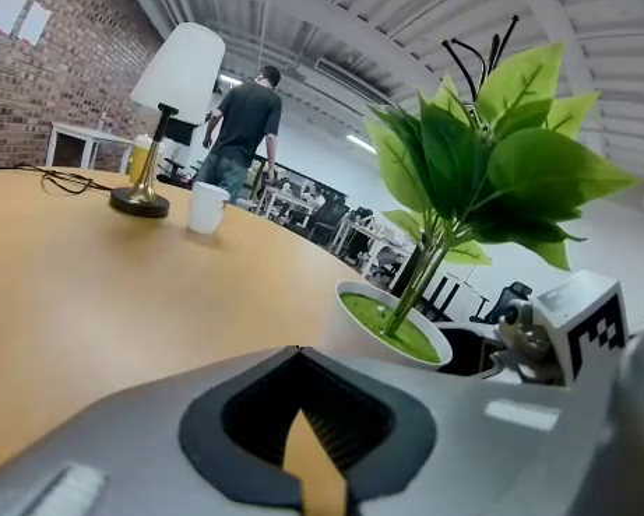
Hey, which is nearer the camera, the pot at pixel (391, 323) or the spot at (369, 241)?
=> The pot at pixel (391, 323)
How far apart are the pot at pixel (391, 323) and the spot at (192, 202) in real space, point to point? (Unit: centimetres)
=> About 38.9 cm
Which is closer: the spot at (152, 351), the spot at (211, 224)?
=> The spot at (152, 351)
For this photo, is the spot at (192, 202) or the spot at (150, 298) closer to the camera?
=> The spot at (150, 298)
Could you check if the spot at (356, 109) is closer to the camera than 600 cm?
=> Yes
